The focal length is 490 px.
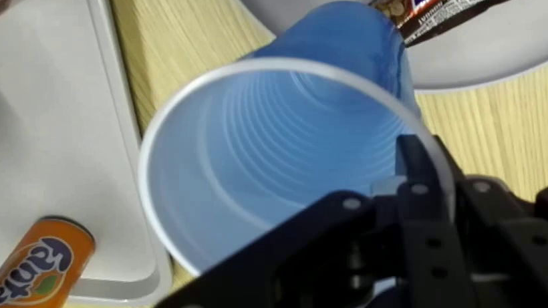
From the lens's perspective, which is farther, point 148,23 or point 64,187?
point 64,187

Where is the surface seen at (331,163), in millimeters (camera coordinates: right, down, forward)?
(26, 4, 217)

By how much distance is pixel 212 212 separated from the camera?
180 millimetres

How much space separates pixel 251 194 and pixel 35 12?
22.1 cm

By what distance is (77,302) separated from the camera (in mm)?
512

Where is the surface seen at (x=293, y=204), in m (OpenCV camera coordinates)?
(0.008, 0.020, 0.199)

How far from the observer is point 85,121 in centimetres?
37.9

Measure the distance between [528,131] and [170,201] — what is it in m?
0.265

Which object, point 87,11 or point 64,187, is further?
point 64,187

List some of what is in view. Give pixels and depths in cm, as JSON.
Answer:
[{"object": "gray tray", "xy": [48, 80], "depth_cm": 36.0}, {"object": "Fanta can", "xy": [31, 282], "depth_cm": 40.6}]

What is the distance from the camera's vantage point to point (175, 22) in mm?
316

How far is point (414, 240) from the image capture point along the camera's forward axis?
0.310 ft

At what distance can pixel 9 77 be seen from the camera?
1.195 ft

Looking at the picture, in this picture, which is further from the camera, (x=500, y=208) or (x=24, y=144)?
(x=24, y=144)

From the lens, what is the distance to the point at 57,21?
0.327 metres

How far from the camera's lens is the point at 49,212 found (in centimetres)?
45.3

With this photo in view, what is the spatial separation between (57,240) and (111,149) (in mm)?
100

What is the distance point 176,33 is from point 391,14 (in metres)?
0.143
